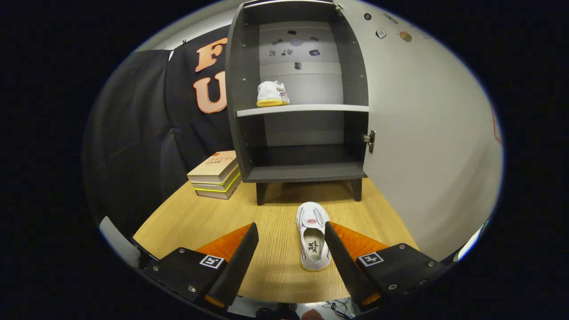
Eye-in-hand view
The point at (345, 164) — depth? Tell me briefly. The point at (345, 164) is at a depth of 39.7 centimetres.
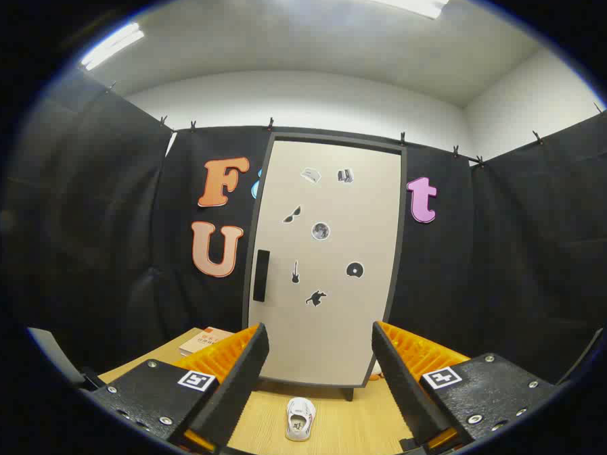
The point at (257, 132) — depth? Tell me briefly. The point at (257, 132) is at a depth of 117.1 centimetres.
